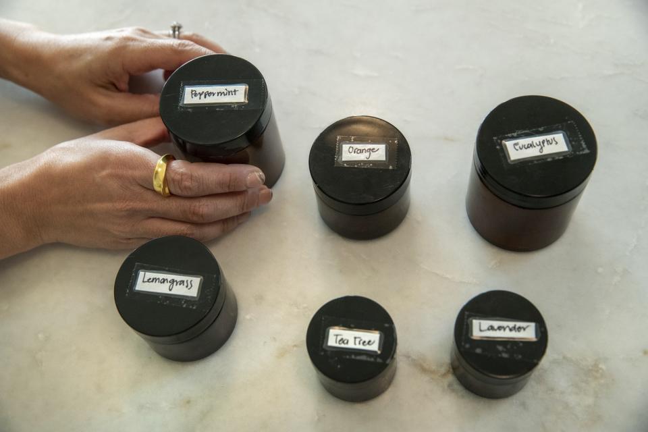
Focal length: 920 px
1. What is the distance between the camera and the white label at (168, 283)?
about 50.2 cm
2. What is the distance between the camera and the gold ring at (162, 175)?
about 52.2 cm
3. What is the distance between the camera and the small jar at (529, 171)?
about 48.9 cm
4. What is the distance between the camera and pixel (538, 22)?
about 61.8 cm
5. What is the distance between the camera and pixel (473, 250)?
about 53.7 cm
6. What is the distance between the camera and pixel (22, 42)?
about 59.0 cm
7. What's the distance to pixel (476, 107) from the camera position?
about 58.9 cm
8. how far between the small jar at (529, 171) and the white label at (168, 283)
about 20.5 cm
